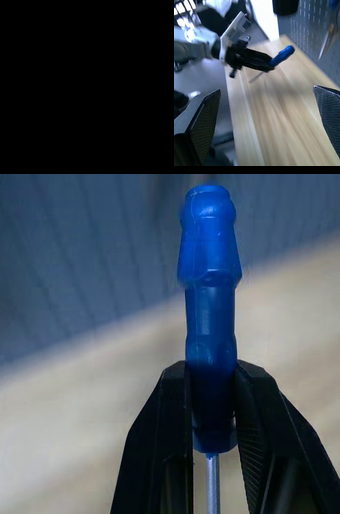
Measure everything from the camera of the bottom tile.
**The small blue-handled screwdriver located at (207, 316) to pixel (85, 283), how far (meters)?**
Around 0.18 m.

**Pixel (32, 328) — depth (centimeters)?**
The depth is 25 cm.

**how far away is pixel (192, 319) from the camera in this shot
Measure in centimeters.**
It's about 9 cm away.

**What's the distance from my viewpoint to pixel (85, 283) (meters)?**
Roughly 0.24 m from the viewpoint.

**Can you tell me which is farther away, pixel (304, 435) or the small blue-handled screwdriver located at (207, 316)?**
Looks like the small blue-handled screwdriver located at (207, 316).

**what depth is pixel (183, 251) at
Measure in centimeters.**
Roughly 10 cm from the viewpoint.

